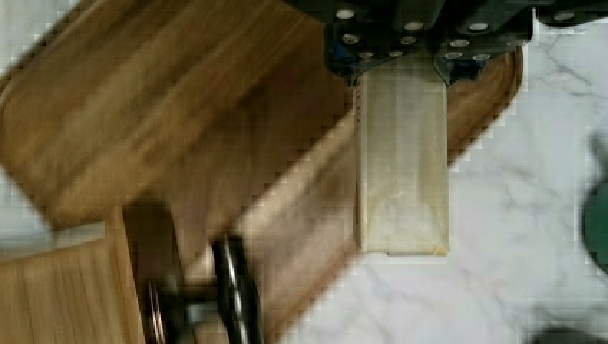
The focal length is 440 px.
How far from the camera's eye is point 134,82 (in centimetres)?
37.3

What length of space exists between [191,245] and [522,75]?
32.2cm

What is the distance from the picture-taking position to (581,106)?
0.40 m

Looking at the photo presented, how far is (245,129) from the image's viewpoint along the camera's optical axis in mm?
371

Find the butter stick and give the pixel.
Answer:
(400, 154)

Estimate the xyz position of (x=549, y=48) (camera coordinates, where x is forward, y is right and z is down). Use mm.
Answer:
(399, 215, -108)

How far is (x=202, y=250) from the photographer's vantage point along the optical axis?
0.36 meters

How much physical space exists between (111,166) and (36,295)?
115mm

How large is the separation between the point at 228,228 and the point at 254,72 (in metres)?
0.13

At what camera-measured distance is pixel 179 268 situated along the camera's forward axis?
0.36 meters

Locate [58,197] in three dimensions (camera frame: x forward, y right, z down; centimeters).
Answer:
(36.6, -20.8, 2.4)

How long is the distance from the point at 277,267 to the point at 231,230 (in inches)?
1.92

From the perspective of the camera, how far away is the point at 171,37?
1.235 feet

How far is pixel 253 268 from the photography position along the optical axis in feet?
1.20

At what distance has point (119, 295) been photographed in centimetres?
27.5
